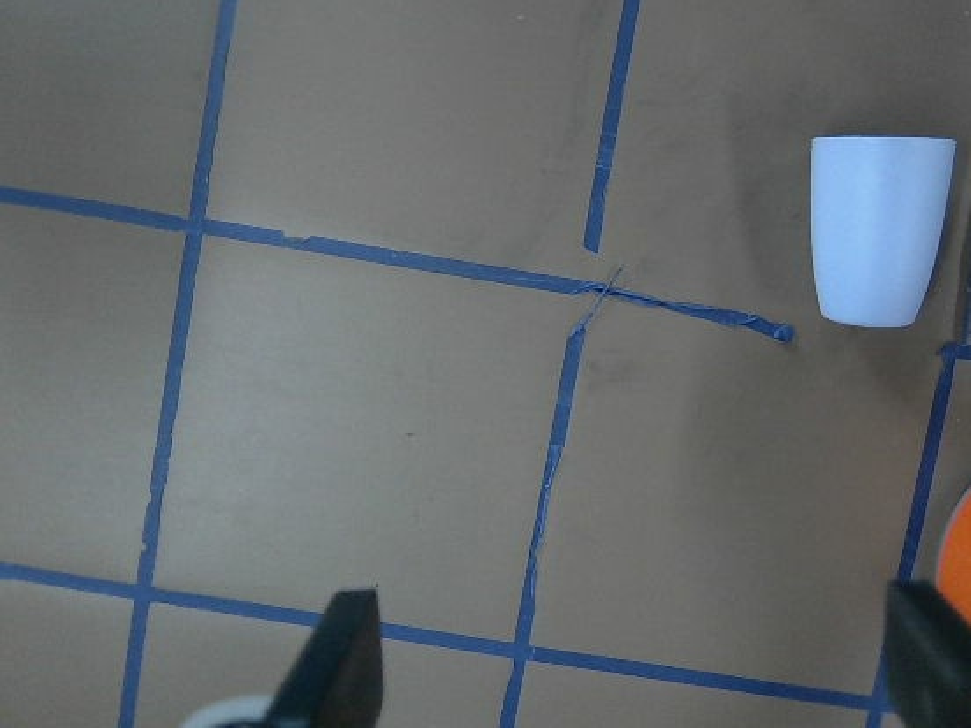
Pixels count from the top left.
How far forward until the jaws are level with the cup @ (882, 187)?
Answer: 11.8 inches
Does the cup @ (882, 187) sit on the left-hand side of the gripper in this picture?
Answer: Nope
